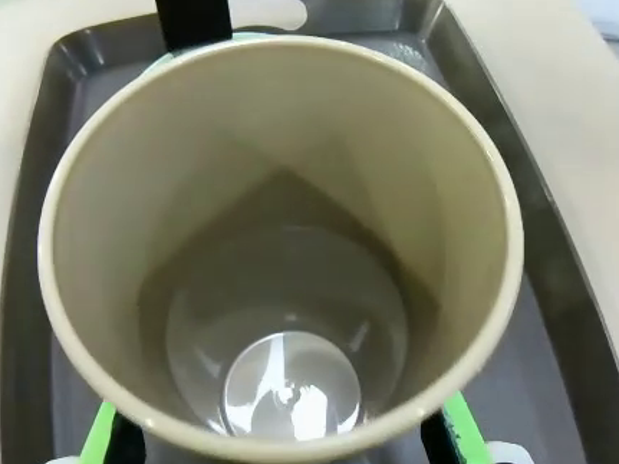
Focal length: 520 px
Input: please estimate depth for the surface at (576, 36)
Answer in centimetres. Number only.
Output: 38.9
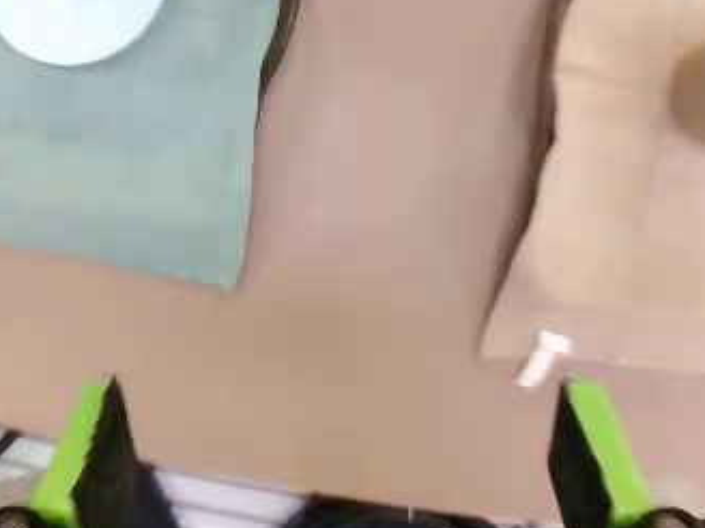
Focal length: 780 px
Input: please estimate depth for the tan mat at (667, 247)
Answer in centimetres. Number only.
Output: 48.5
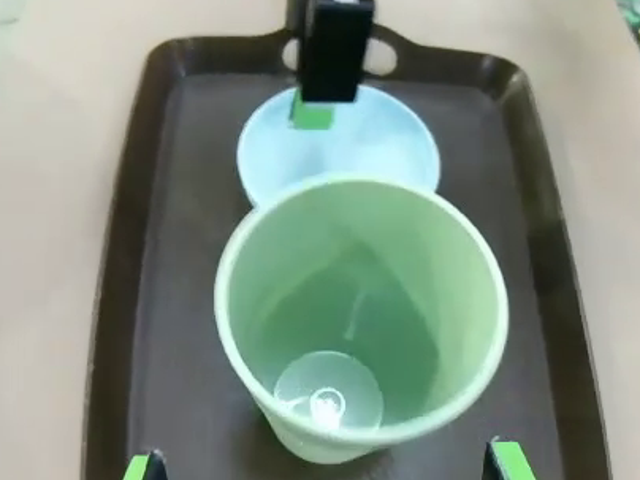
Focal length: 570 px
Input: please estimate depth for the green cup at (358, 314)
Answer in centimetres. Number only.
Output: 27.0
